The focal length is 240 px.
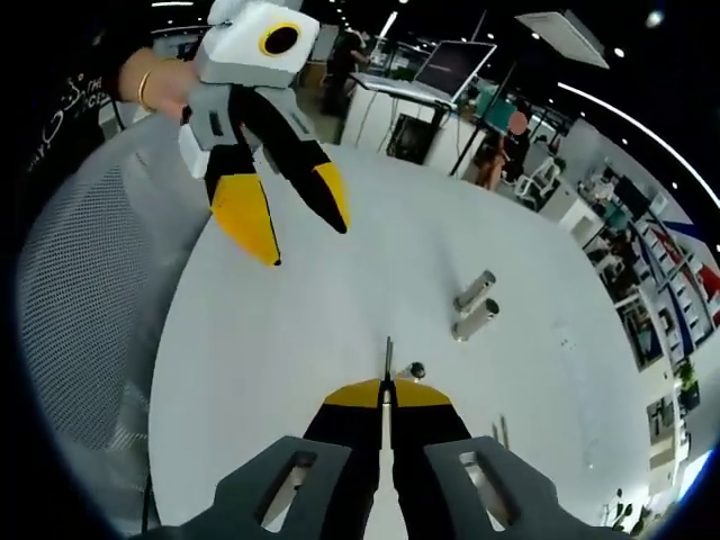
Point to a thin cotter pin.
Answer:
(388,365)

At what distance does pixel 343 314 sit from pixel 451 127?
2.03 metres

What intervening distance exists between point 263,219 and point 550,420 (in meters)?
0.39

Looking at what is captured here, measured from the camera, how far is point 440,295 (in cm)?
29.9

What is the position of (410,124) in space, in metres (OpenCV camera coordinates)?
(0.371, -1.594, 2.146)

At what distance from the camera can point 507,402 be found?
0.742 feet

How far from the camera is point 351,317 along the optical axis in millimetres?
241

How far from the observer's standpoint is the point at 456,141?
173.9 cm

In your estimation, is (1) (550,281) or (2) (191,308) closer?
(2) (191,308)

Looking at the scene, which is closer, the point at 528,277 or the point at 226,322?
the point at 226,322

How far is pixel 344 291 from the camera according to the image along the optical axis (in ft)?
0.85

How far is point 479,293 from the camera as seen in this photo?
0.860 feet

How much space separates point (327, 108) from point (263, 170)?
3.59m

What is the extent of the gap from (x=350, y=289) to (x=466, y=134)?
2011 millimetres

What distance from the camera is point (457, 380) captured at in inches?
9.01

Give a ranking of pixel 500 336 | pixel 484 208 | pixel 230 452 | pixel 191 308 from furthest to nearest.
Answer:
pixel 484 208 → pixel 500 336 → pixel 191 308 → pixel 230 452

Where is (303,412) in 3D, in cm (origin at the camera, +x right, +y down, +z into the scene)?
(-6.0, 11.4, 16.9)

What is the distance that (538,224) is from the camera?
633 mm
